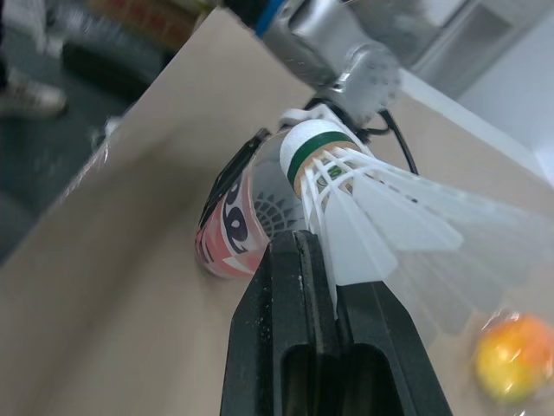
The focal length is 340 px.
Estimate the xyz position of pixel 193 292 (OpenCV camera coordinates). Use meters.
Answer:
(-0.064, 0.063, 0.253)

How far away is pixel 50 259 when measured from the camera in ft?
0.733

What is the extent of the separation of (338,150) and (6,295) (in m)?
0.220

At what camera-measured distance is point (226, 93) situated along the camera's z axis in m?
0.379

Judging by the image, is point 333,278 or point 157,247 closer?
point 333,278

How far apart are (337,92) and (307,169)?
0.553 feet

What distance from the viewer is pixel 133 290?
0.237 m

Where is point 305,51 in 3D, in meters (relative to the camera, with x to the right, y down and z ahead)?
(0.020, -0.115, 0.247)

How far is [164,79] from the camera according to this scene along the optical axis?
34.5 centimetres

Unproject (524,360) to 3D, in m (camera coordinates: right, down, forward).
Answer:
(0.248, 0.152, 0.337)

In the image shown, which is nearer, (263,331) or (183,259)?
(263,331)

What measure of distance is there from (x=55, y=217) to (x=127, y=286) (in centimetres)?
6.9

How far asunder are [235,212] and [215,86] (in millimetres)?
247

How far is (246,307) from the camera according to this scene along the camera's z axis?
0.065 m

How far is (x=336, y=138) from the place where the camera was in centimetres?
10.4

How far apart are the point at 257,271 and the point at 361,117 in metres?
0.210

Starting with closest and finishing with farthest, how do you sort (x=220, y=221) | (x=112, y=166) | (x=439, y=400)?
(x=439, y=400)
(x=220, y=221)
(x=112, y=166)

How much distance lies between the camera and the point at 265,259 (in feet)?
0.241

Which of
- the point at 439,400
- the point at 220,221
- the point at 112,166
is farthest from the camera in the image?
the point at 112,166

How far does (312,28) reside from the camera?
238mm

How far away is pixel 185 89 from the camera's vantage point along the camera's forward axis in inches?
13.90

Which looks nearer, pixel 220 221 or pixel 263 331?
pixel 263 331
